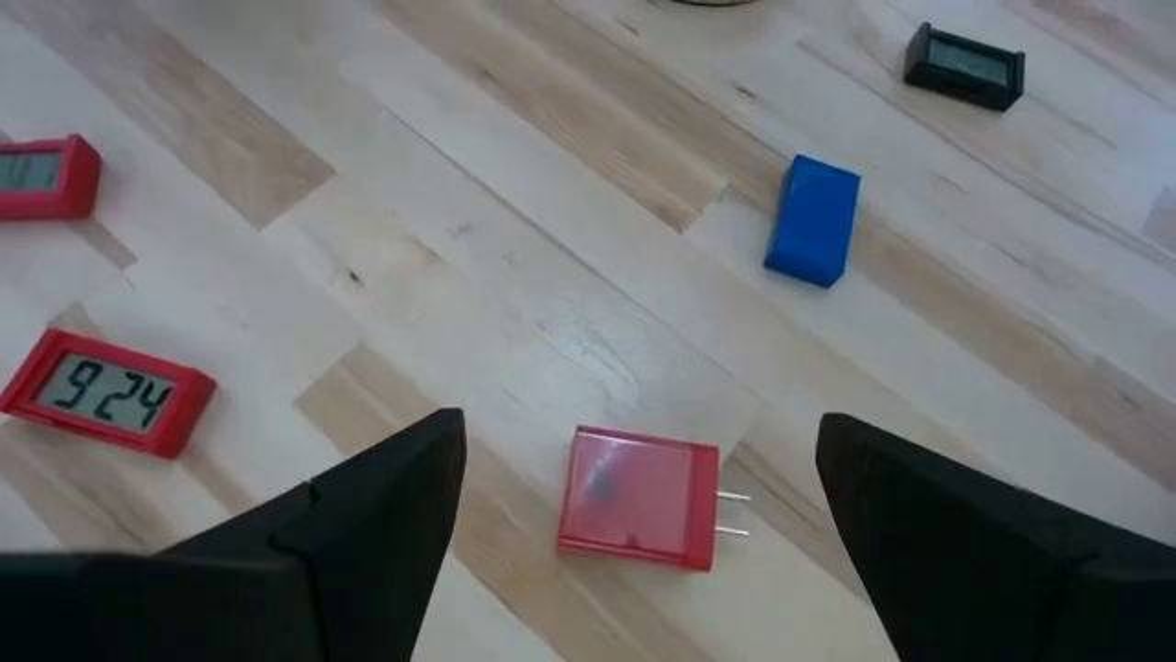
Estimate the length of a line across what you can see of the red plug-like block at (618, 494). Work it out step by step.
Physical span ≈ 5.5 cm
Opposite edges: (565, 487), (716, 509)
Span in the image = √((716 - 565)² + (509 - 487)²) = 153 px
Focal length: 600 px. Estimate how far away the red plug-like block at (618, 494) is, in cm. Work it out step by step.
Depth = focal length · physical span / span in the image = 600 · 5.5 / 153 = 21.6 cm
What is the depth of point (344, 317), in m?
0.262
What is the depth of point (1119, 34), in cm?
39.0
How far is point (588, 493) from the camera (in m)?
0.216
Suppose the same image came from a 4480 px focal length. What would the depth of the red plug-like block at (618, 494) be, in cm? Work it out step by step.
Depth = focal length · physical span / span in the image = 4480 · 5.5 / 153 = 161.0 cm
